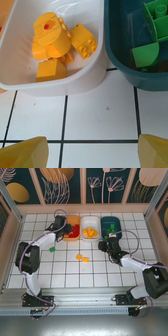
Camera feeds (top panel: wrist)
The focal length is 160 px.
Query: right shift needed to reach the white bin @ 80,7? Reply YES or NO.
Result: NO
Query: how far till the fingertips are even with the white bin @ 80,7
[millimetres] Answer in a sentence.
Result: The forward offset of the white bin @ 80,7 from the gripper's fingertips along the tool axis is 282 mm.
